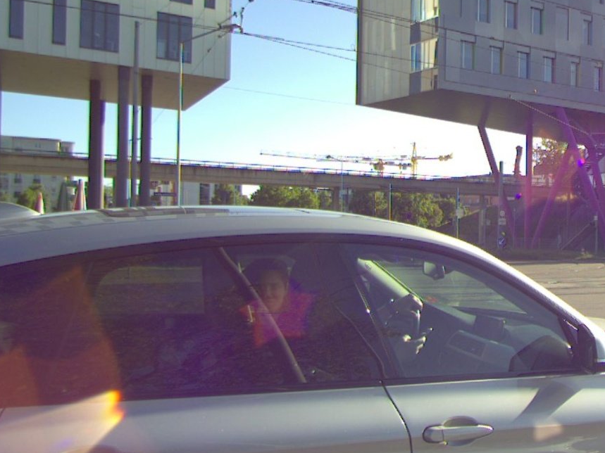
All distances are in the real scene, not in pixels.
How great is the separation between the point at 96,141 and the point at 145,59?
43.9 ft

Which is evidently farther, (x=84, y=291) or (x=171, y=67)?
(x=171, y=67)

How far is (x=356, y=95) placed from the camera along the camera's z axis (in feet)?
195

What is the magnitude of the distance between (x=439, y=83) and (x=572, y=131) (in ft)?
56.5

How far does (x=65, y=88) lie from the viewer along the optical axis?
2070 inches

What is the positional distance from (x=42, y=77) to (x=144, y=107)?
795cm

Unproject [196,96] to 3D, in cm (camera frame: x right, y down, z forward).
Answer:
(-735, -907, 5289)

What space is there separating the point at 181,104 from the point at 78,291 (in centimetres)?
5579

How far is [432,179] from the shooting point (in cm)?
7546

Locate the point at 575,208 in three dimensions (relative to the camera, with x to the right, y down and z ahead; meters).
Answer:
(30.80, -1.98, 74.50)

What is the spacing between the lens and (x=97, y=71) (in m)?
46.3

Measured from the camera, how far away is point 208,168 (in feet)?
220

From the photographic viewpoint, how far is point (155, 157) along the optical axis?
6898 centimetres

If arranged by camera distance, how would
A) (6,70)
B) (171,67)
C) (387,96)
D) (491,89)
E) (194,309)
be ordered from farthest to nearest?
(387,96) → (491,89) → (6,70) → (171,67) → (194,309)

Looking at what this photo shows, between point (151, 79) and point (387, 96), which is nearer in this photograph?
point (151, 79)

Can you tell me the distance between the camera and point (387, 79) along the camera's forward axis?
184 feet

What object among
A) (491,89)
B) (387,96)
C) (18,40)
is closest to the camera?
(18,40)

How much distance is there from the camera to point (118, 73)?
144ft

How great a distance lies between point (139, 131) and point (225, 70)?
20.7 ft

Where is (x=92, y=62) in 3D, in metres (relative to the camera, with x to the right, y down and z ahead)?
(-11.86, -9.23, 44.07)

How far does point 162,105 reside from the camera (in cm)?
5798

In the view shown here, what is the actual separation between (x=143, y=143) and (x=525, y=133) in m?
41.9
